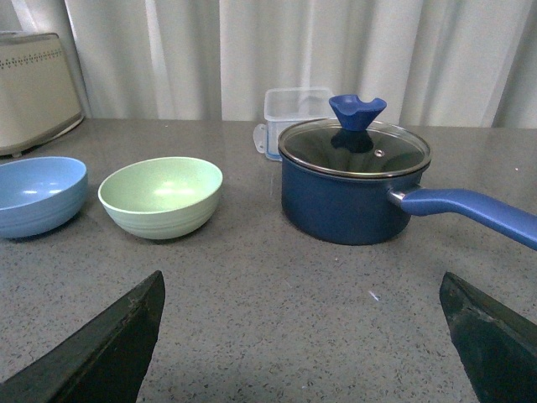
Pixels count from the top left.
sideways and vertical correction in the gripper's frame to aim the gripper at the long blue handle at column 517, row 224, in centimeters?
right 16.8 centimeters / down 6.0 centimeters
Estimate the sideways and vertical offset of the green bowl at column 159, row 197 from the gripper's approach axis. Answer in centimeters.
left 15.0 centimeters / down 13.8 centimeters
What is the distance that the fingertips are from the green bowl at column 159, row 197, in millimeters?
365 millimeters
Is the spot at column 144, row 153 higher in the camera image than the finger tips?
yes
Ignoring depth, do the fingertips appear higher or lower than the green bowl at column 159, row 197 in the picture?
lower
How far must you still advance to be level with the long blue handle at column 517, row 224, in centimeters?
12.2 centimeters
